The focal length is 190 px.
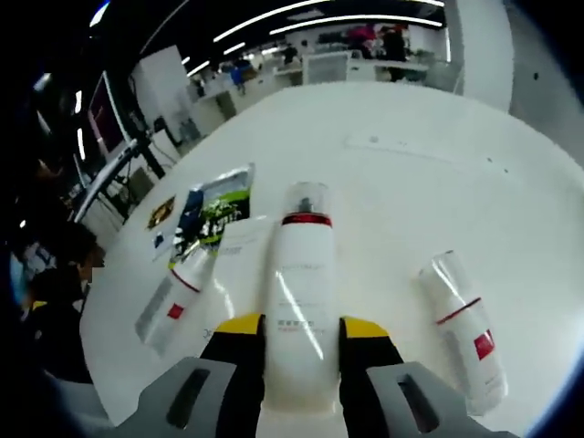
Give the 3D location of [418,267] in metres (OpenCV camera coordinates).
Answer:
(0.089, 0.031, 0.130)

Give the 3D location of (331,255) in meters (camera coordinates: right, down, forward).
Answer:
(0.017, 0.016, 0.115)

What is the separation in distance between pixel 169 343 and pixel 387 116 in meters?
0.484

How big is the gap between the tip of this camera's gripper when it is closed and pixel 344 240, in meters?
0.061

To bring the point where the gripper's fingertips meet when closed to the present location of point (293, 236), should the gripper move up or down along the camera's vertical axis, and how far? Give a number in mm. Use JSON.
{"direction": "up", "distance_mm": 50}

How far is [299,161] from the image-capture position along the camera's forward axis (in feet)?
0.841

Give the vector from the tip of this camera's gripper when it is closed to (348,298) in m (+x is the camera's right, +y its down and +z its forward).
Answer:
(0.020, -0.004, 0.003)

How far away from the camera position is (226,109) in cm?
283.0

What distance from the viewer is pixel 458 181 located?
6.84 inches

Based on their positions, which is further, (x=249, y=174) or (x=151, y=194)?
(x=151, y=194)

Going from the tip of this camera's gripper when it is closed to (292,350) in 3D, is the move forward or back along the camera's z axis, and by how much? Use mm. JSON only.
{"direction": "back", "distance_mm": 49}

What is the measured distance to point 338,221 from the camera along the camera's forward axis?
0.582ft

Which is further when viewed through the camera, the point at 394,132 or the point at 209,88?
the point at 209,88

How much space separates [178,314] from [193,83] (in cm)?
419.2

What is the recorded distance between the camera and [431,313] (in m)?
0.106

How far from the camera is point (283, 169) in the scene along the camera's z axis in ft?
0.831

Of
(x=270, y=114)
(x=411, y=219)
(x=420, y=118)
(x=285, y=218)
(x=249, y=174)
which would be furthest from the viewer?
(x=270, y=114)

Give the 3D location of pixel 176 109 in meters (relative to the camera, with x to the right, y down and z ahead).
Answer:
(-2.490, -2.324, 2.623)

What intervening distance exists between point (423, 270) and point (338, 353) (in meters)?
0.087

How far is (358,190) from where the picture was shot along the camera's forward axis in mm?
197

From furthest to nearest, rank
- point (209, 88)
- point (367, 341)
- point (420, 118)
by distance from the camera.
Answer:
point (209, 88)
point (420, 118)
point (367, 341)

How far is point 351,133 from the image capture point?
0.283 metres

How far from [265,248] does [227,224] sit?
6.5cm

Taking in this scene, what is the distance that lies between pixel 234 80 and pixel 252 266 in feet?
9.855

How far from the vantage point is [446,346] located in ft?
0.285

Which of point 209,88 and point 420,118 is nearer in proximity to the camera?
point 420,118

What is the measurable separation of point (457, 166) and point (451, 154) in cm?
3.1
